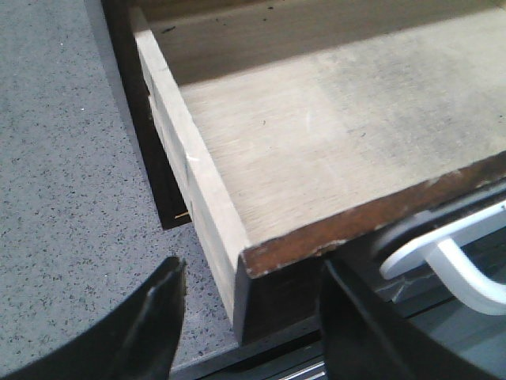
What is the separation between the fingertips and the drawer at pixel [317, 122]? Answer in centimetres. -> 15.4 cm.
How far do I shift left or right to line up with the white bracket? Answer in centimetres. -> Right by 7.1 cm.
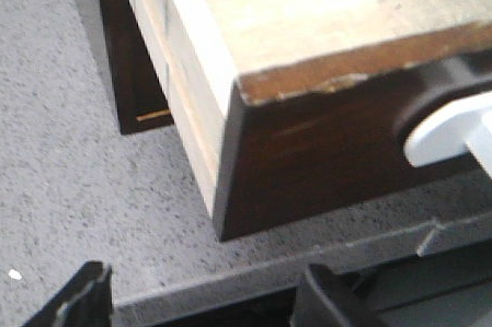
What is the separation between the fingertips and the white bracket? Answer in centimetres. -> 10.0 cm.
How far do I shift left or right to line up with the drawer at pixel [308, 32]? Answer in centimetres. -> Right by 4.8 cm.
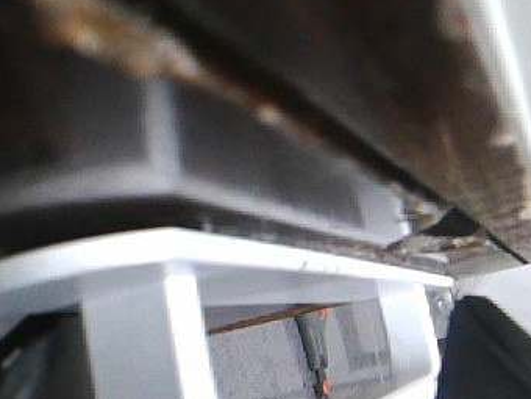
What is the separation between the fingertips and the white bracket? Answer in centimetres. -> 3.3 cm.
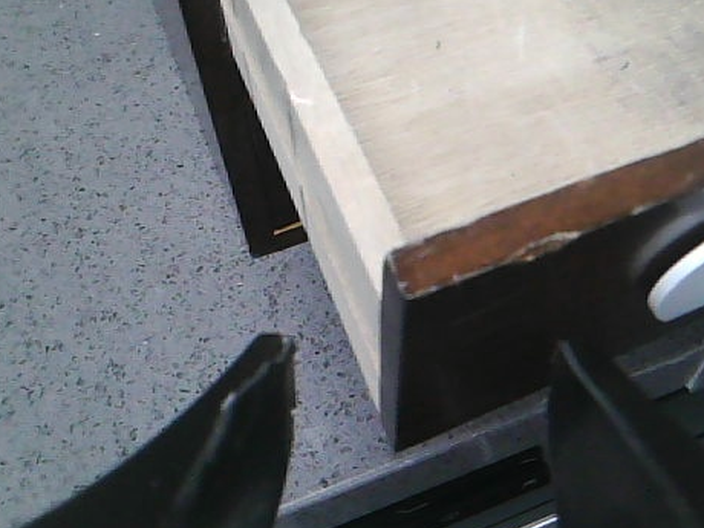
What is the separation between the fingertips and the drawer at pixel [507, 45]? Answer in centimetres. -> 16.2 cm.
